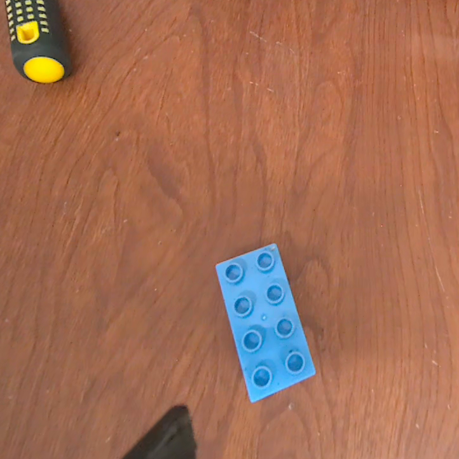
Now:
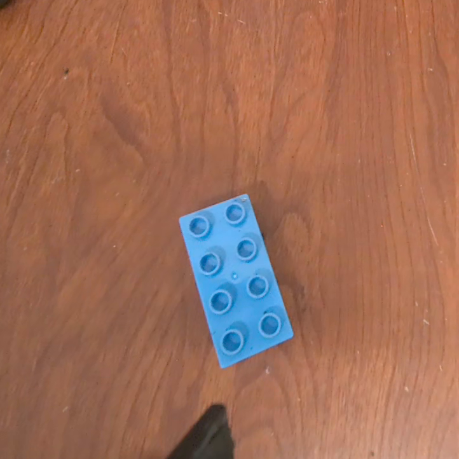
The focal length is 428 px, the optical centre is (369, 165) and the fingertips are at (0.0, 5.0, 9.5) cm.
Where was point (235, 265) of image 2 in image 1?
[265, 307]
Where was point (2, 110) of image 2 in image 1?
[61, 168]
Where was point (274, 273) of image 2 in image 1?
[298, 315]
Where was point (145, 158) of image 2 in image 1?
[184, 210]
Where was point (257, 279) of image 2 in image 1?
[284, 320]
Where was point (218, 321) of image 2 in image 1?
[249, 359]
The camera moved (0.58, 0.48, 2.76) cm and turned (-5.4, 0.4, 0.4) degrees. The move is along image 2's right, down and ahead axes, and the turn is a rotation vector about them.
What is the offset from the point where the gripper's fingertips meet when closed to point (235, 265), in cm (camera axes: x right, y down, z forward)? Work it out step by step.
In image 1: (265, 307)
Lens distortion: small
With the camera's turn undone = (265, 307) rotated by (5.4, -0.4, -0.4) degrees = (265, 264)
Disparity in x = 265 − 235 = 30 px
Pixels from centre = 265 − 369 = -104 px
Depth = (focal length × move right − pixels from centre × move ahead) / disparity = (428 × 0.58 − (-104) × 2.76) / 30 = (248.24 − (-287.04)) / 30 = 535.28 / 30 = 17.8 cm
Right of the camera ≈ -5.6 cm
Down from the camera ≈ 3.9 cm
Offset = (right, down, depth) − fingertips = (-5.6, 3.9, 17.8) − (0.0, 5.0, 9.5) = (-5.6, -1.1, 8.3) cm
If I closed now, would that point be between the fingertips? no
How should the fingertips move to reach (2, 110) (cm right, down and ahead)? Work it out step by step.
In image 1: (61, 168)
Lens distortion: small
With the camera's turn undone = (61, 168) rotated by (5.4, -0.4, -0.4) degrees = (55, 130)
Disparity in x = 55 − 2 = 53 px
Pixels from centre = 55 − 369 = -314 px
Depth = (focal length × move right − pixels from centre × move ahead) / disparity = (428 × 0.58 − (-314) × 2.76) / 53 = (248.24 − (-866.64)) / 53 = 1114.88 / 53 = 21.0 cm
Right of the camera ≈ -18.1 cm
Down from the camera ≈ -2.5 cm
Offset = (right, down, depth) − fingertips = (-18.1, -2.5, 21.0) − (0.0, 5.0, 9.5) = (-18.1, -7.5, 11.5) cm
If I closed now, would that point be between the fingertips? no
